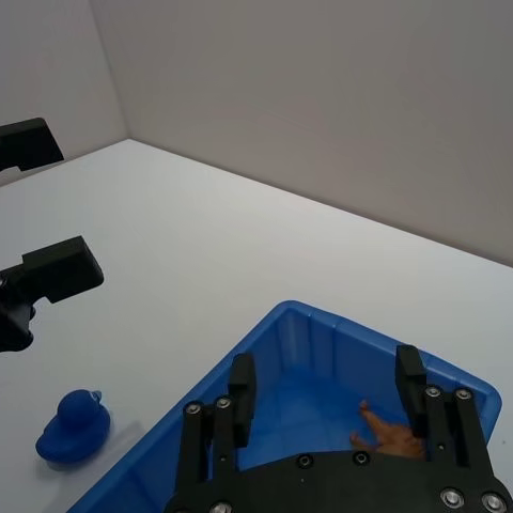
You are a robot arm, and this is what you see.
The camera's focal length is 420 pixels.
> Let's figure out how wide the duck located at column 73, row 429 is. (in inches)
1.7 in.
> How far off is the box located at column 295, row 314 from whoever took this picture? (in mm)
341 mm.
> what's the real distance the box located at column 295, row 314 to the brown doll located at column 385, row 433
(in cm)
11.1 cm.
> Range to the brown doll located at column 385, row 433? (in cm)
29.3 cm.
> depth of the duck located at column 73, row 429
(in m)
0.313 m.
